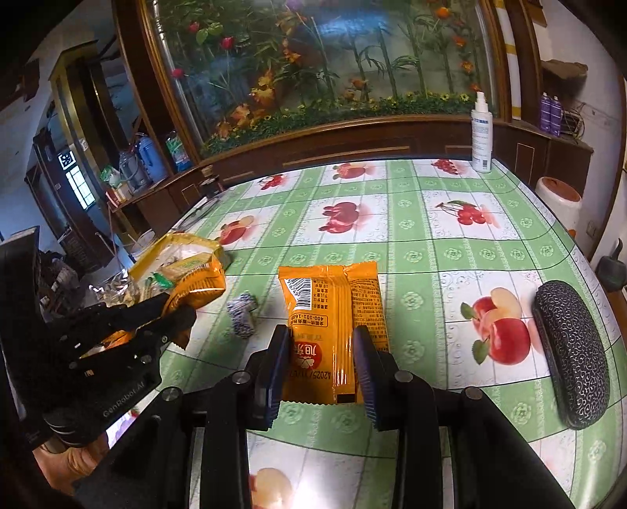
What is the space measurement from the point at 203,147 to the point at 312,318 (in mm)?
1566

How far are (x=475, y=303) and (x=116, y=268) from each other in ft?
11.500

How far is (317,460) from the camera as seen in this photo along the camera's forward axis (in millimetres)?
146

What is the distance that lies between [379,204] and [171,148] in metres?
1.507

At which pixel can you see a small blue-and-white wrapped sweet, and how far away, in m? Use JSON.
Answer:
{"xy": [243, 313], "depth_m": 0.259}

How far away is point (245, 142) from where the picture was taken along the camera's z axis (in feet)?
3.880

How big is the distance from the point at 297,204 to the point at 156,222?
5.094 feet

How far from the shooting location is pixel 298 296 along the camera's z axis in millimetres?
135

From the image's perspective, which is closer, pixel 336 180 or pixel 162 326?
pixel 162 326

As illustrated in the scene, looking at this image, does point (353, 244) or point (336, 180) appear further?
point (336, 180)

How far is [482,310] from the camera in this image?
0.659 ft

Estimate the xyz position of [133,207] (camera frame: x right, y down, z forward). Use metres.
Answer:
(-1.638, -0.544, 1.596)

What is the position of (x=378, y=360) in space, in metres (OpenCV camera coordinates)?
(0.024, 0.036, 0.090)

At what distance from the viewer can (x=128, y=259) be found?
2.022 m

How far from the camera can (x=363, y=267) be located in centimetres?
15.4

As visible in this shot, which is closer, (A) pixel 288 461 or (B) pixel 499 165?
(A) pixel 288 461

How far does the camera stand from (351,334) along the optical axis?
0.123m

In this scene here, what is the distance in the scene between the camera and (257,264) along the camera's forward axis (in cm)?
34.0
